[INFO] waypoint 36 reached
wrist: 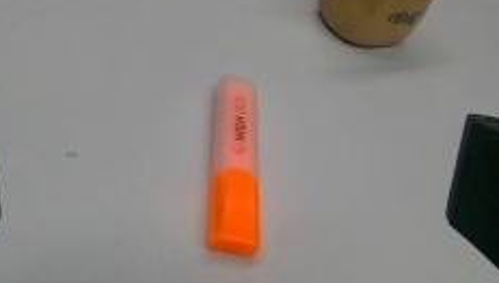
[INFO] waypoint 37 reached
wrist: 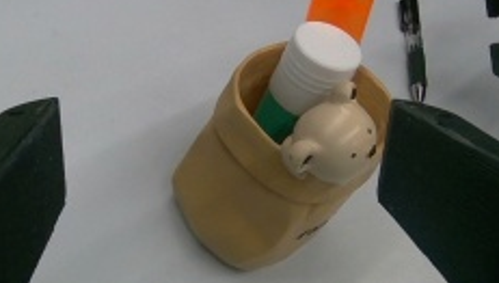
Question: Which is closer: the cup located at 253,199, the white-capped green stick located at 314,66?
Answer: white-capped green stick

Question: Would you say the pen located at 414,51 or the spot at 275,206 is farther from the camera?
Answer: pen located at 414,51

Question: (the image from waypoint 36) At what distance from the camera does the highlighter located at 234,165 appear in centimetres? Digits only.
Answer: 24.5

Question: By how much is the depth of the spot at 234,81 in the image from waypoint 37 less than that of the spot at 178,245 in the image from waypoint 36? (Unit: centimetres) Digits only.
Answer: 3.7

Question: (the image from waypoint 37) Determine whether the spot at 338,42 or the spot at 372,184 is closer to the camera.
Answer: spot at 338,42

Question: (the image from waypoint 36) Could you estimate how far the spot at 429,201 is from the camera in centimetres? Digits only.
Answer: 29.5

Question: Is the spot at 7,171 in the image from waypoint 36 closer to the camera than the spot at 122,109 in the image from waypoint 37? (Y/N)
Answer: Y

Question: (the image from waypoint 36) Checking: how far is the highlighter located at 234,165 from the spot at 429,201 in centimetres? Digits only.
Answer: 12.6

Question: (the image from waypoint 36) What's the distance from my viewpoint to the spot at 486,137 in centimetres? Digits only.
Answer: 9.0

